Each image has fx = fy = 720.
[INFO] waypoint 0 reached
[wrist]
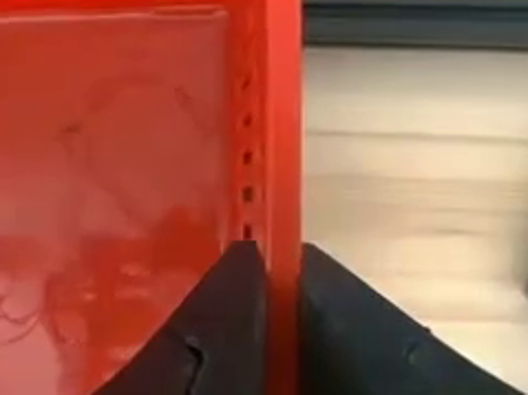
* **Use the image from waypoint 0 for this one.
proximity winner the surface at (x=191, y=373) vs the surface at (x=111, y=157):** The surface at (x=191, y=373).
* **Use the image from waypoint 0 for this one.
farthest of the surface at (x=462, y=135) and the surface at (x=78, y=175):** The surface at (x=462, y=135).
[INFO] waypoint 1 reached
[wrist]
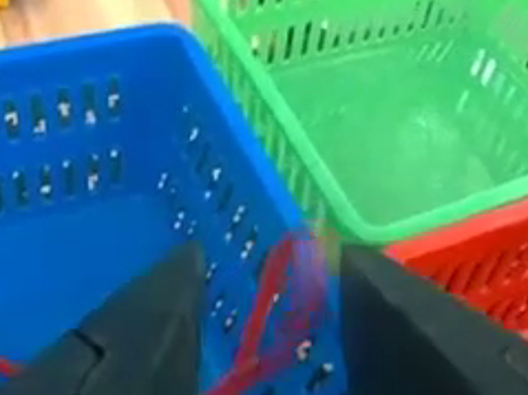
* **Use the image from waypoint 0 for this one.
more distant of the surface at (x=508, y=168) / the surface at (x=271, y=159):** The surface at (x=508, y=168).
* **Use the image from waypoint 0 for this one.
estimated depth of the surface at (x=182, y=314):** 7.9 cm.
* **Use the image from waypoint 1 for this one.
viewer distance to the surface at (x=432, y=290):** 8.9 cm.
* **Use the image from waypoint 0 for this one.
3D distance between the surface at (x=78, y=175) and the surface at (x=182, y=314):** 8.3 cm.
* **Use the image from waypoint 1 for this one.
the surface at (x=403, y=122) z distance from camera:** 26.2 cm.
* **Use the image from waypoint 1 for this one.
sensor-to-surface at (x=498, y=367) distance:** 7.0 cm.
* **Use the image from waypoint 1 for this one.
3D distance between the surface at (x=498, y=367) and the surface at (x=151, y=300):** 3.7 cm.
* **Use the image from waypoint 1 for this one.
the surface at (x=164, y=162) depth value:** 20.4 cm.
